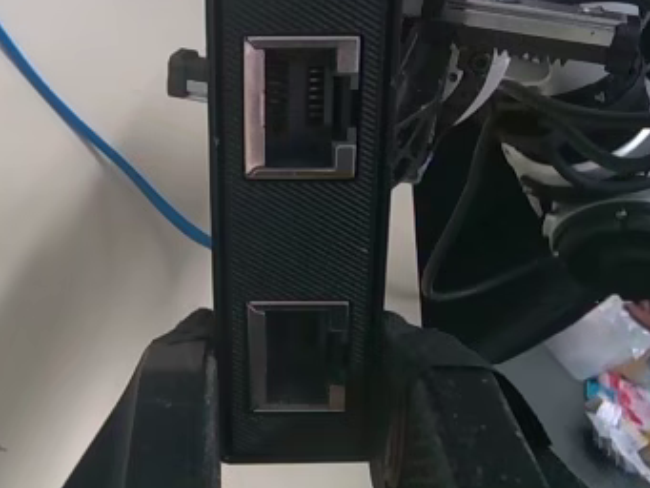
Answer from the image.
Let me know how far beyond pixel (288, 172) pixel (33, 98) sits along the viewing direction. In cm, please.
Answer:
25.9 cm
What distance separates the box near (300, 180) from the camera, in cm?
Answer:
8.6 cm
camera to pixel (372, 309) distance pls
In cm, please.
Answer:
9.1 cm
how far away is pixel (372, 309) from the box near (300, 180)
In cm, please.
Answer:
1.8 cm
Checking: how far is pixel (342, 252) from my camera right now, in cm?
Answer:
8.9 cm
